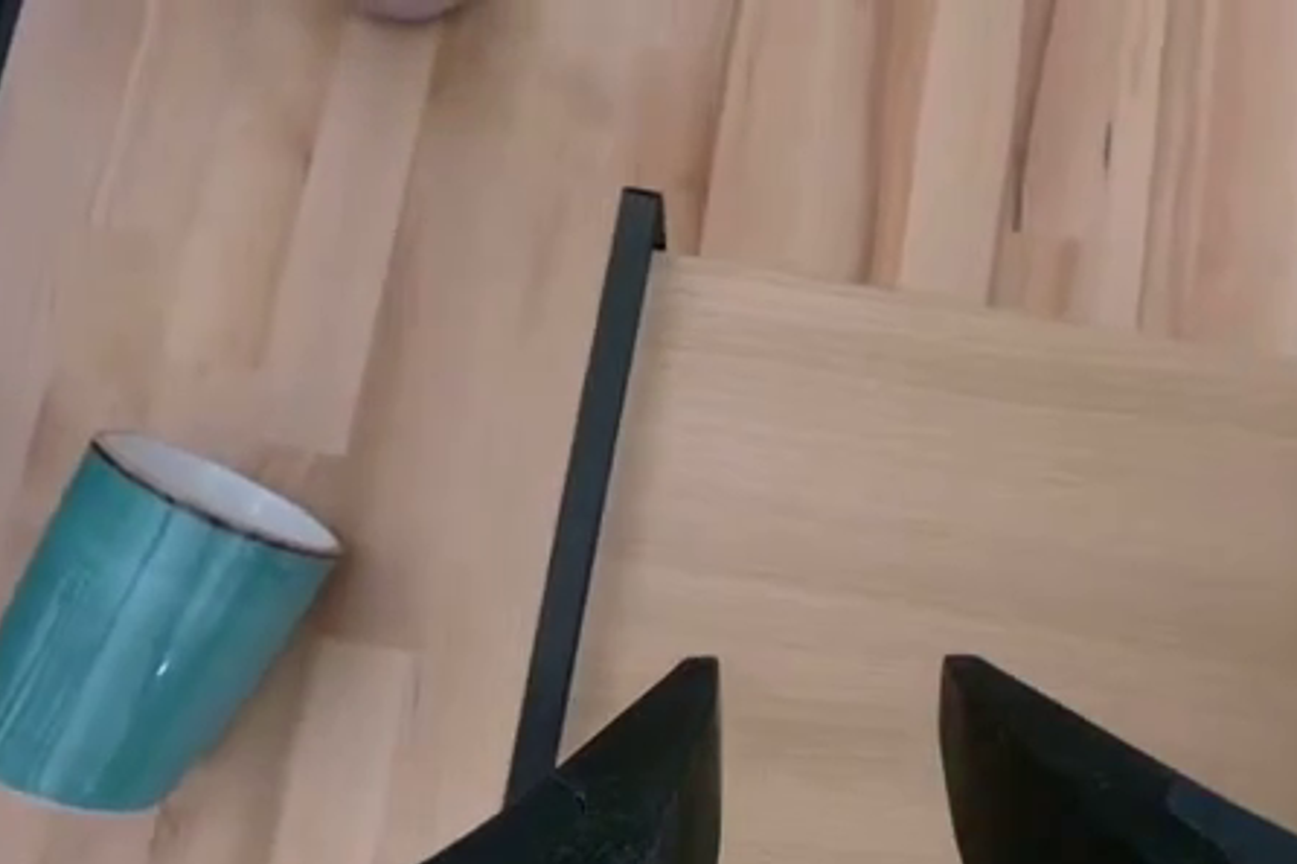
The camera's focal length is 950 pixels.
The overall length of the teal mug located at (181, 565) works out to 14.2 centimeters.
